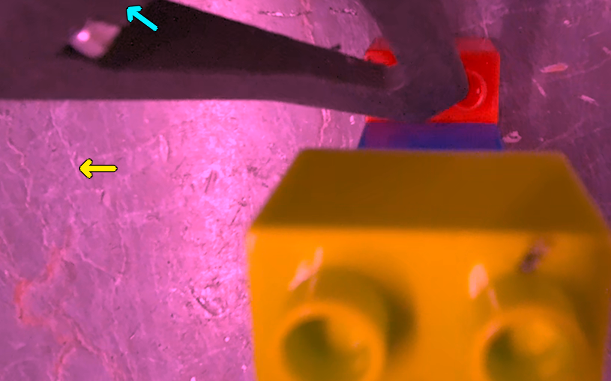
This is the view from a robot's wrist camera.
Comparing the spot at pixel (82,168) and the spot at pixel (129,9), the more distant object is the spot at pixel (82,168).
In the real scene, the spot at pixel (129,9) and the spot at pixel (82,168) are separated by 4.3 inches, point to point.
